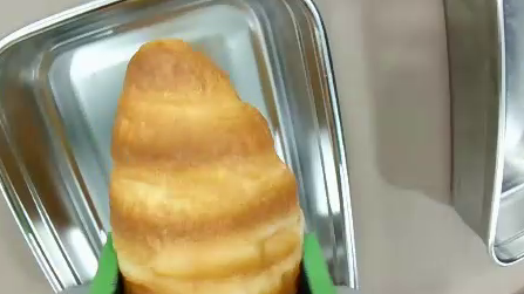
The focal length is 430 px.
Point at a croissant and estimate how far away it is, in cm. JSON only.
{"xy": [201, 207], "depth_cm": 11.0}
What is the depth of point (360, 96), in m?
0.21
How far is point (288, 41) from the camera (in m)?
0.19
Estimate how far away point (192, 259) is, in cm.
11.0
